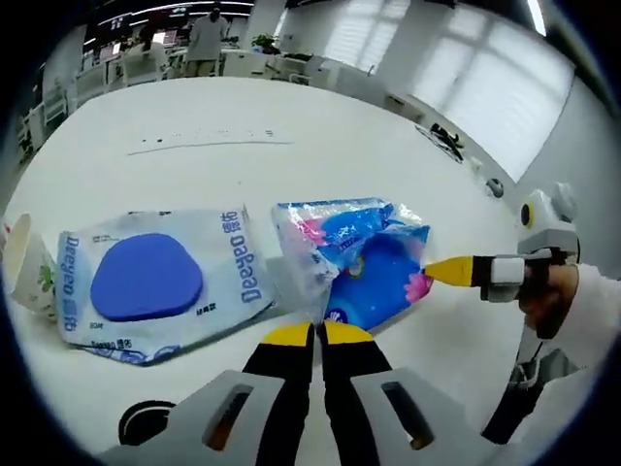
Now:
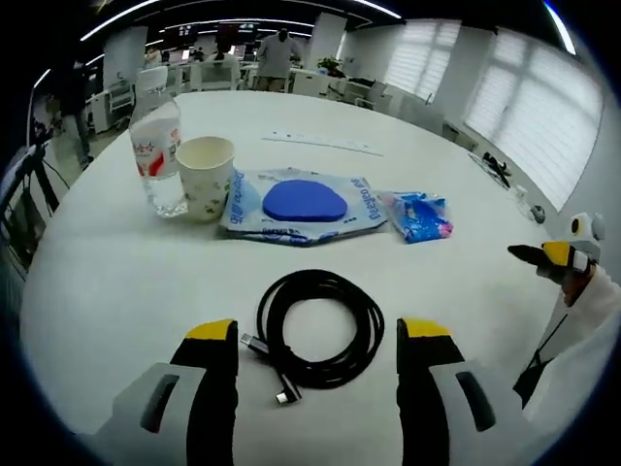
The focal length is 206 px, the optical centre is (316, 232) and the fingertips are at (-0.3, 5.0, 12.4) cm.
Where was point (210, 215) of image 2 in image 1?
[52, 318]
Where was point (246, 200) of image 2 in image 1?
[80, 287]
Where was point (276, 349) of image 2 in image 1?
out of view
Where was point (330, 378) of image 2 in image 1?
out of view
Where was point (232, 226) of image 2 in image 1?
[67, 336]
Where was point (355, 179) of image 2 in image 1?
[229, 211]
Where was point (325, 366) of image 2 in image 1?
out of view
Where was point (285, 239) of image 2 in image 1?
[117, 357]
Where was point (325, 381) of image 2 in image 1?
out of view
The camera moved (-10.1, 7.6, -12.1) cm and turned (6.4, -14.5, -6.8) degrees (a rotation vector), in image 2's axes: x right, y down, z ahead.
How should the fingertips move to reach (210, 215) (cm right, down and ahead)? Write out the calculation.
In image 1: (52, 318)
Lens distortion: too large to triangulate
Depth by eye ≈ 21.5 cm
Right of the camera ≈ -12.3 cm
Down from the camera ≈ -2.0 cm
From the fingertips = (right, down, depth) − fingertips = (-12.3, -2.0, 21.5) − (-0.3, 5.0, 12.4) = (-12.0, -7.0, 9.1) cm
Between the fingers? no
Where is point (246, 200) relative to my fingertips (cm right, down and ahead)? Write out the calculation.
In image 1: (80, 287)
Lens distortion: too large to triangulate
Depth by eye ≈ 24.6 cm
Right of the camera ≈ -8.7 cm
Down from the camera ≈ -4.0 cm
From the fingertips = (right, down, depth) − fingertips = (-8.7, -4.0, 24.6) − (-0.3, 5.0, 12.4) = (-8.4, -9.0, 12.2) cm
Between the fingers? no
